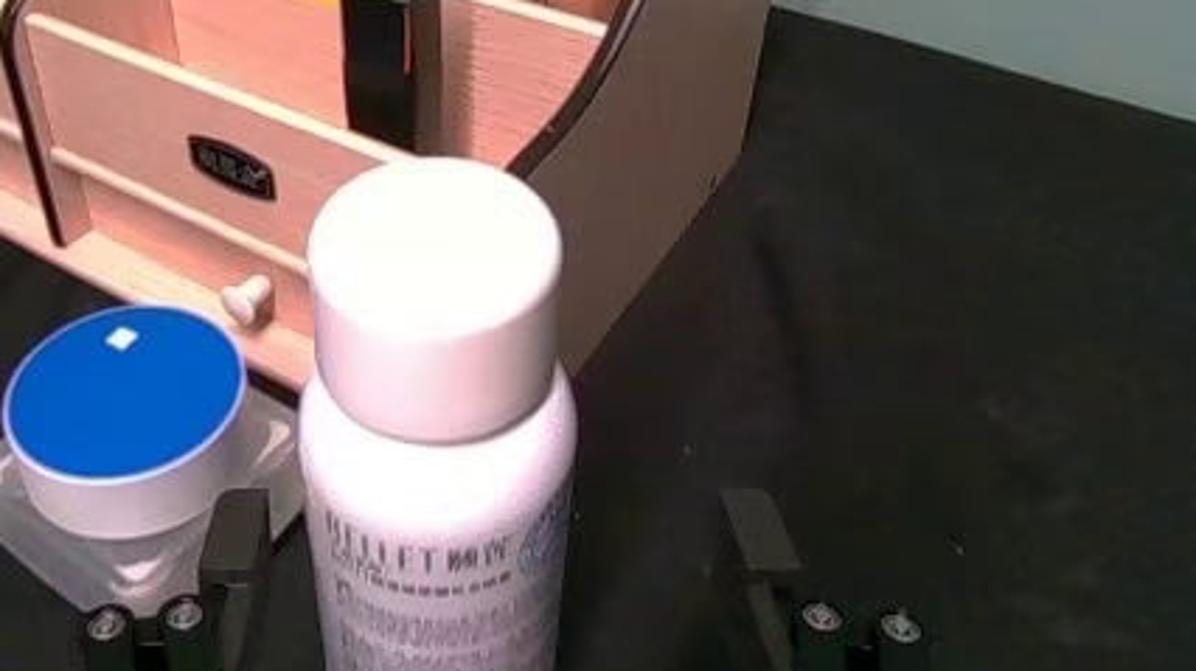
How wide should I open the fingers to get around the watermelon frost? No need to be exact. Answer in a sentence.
I'd estimate 5 centimetres.
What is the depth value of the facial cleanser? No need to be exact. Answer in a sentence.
Its depth is about 15 centimetres.
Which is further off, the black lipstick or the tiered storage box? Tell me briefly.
Looks like the tiered storage box.
